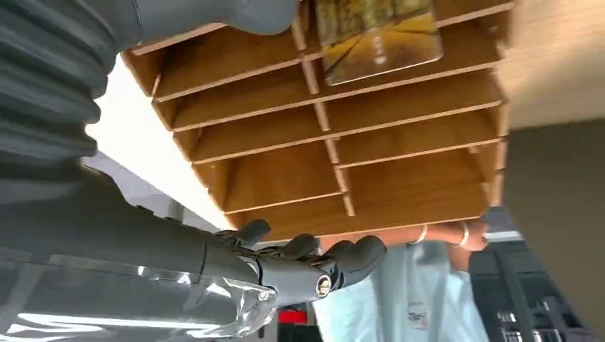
the point at (584, 262) distance from viewpoint	20.0 centimetres
straight-line distance the point at (283, 46) to the point at (584, 262)	23.5 centimetres
range to the point at (551, 268)	20.0 centimetres
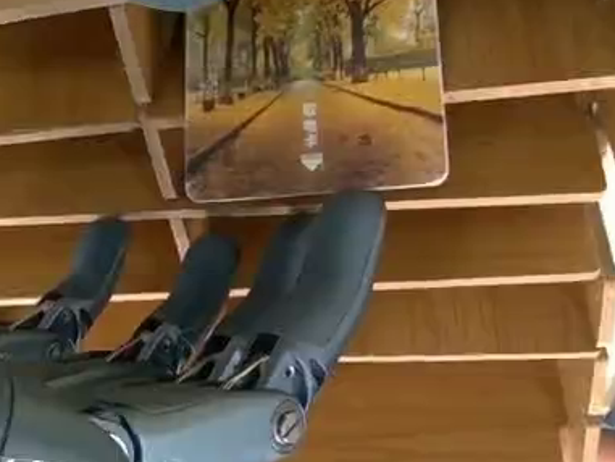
the point at (447, 304) distance from viewpoint	21.4 centimetres
straight-line distance the point at (21, 191) to the point at (46, 196)	0.9 centimetres
range to the point at (304, 76)	15.8 centimetres
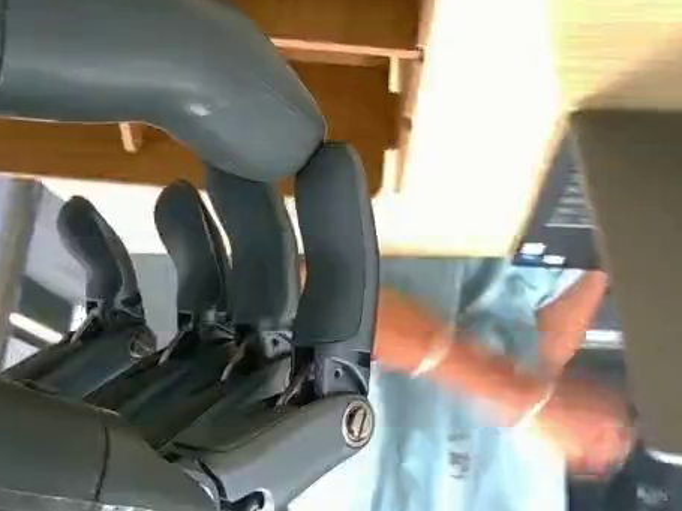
the point at (489, 309) distance from viewpoint	72.3 centimetres
straight-line distance the point at (420, 191) to the point at (489, 309)	24.8 centimetres
range to the point at (492, 322)	71.6 centimetres
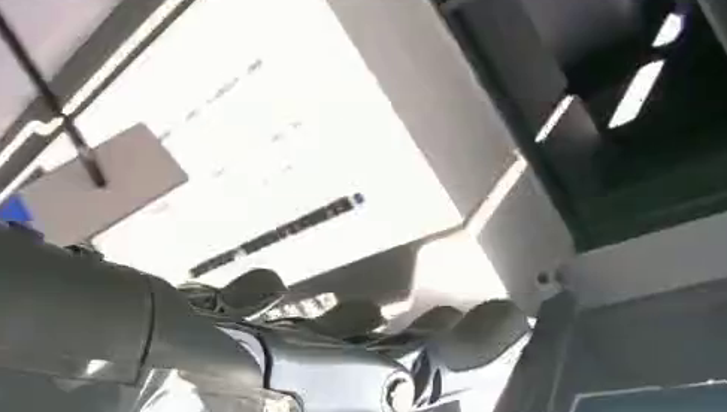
the point at (376, 157) distance from viewpoint	323.0 centimetres
straight-line distance the point at (439, 190) to the point at (384, 167)	30.1 centimetres
range to the point at (439, 190)	315.3 centimetres
